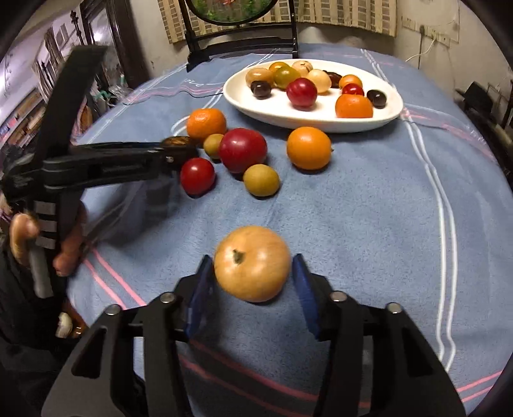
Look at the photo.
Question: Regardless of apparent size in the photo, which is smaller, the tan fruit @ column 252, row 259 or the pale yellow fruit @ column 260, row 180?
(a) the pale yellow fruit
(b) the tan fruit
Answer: (a)

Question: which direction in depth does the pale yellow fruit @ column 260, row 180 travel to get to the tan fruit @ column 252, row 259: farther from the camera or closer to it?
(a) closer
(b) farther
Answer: (a)

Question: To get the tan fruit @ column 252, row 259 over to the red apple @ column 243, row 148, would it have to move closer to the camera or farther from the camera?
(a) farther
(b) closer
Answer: (a)

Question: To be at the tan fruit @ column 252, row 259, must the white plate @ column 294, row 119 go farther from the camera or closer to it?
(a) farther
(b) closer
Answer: (b)

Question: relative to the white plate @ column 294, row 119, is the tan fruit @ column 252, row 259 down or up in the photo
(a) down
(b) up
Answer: (a)

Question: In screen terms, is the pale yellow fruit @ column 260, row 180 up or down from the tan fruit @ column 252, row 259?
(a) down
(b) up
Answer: (b)

